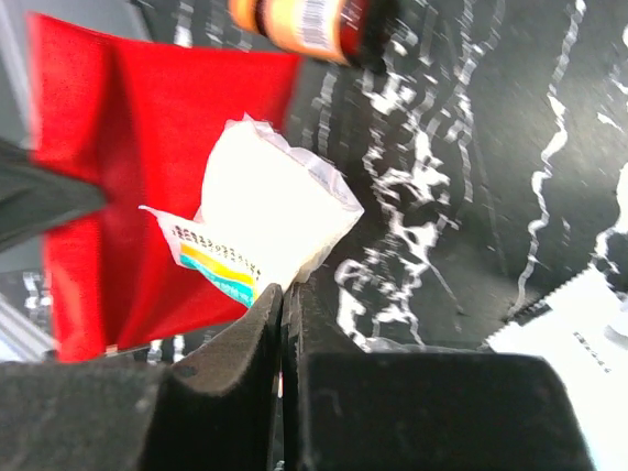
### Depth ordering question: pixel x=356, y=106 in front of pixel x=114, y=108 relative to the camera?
No

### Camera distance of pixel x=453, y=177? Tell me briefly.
Close to 23.7 centimetres.

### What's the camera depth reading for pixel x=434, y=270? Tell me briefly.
Close to 24.8 centimetres.

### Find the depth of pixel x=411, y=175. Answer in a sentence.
I'd estimate 25.0 centimetres.

